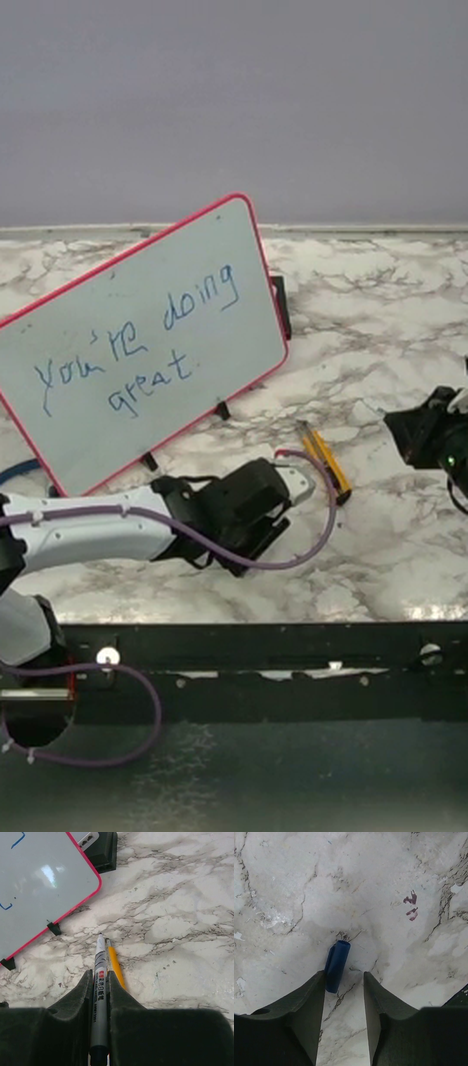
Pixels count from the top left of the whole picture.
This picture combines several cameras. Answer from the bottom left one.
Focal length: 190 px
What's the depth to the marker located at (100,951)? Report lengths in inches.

about 6.8 in

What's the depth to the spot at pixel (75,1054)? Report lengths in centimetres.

about 6.6 cm

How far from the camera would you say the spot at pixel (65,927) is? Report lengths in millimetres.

about 421 mm

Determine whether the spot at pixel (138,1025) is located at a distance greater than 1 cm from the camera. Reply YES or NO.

YES

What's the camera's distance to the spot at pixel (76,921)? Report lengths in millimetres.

about 414 mm

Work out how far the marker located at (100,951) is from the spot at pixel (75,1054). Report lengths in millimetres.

about 112 mm

